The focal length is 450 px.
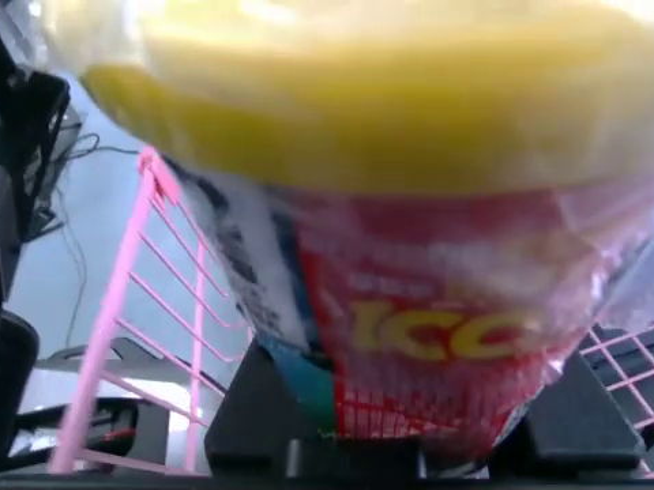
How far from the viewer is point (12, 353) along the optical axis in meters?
0.44

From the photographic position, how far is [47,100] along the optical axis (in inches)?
21.19

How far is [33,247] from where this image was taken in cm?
149.0

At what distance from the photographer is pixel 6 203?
43.3 centimetres

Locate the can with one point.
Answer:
(429,272)
